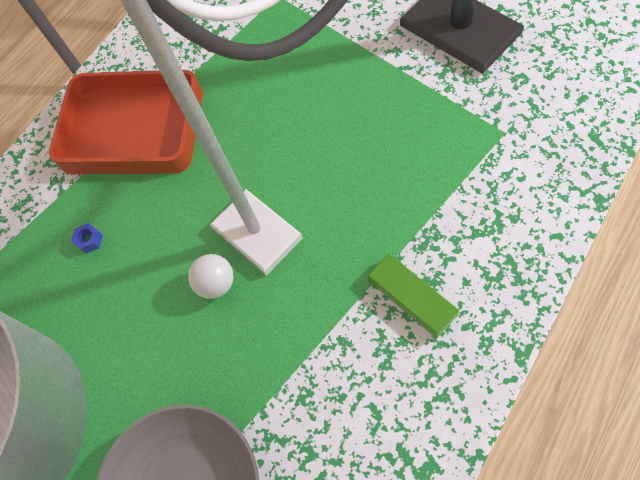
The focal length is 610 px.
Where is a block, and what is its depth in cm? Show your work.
Location: (413, 295)
Edge pixels: (378, 265), (448, 325)
Span in the image = √((448 − 378)² + (325 − 265)²) = 92 px
Actual span ≈ 8.4 cm
Distance = focal length × actual span / span in the image = 610 × 8.4 / 92 = 55.7 cm
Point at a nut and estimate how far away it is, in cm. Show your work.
Location: (82, 234)
Edge pixels: (75, 228), (99, 247)
Span in the image = √((99 − 75)² + (247 − 228)²) = 31 px
Actual span ≈ 3.3 cm
Distance = focal length × actual span / span in the image = 610 × 3.3 / 31 = 64.9 cm
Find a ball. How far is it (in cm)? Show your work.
Location: (210, 276)
Edge pixels: (188, 276), (232, 276)
Span in the image = 232 − 188 = 44 px
Actual span ≈ 4.1 cm
Distance = focal length × actual span / span in the image = 610 × 4.1 / 44 = 56.8 cm
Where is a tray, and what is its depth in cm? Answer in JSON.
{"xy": [123, 125], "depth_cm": 69.6}
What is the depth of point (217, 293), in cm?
57.3
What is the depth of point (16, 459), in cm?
46.5
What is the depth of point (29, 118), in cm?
153.5
